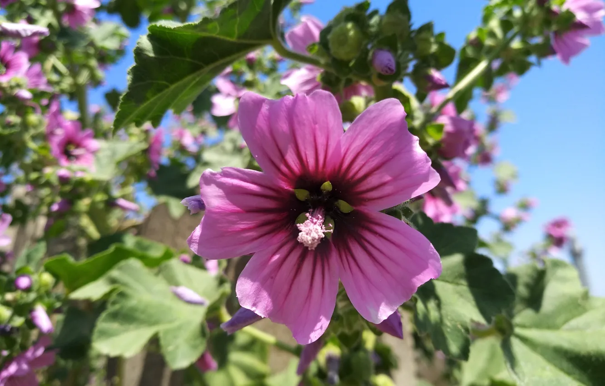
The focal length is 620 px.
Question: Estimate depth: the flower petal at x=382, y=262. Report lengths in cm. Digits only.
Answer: 16.8

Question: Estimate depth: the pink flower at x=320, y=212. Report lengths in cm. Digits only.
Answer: 18.0

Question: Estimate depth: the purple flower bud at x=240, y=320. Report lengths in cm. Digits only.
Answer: 17.9

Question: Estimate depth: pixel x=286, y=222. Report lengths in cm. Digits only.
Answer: 18.3

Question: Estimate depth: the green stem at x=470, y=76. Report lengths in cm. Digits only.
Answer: 25.2

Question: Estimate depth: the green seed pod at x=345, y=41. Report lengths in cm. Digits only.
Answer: 19.2

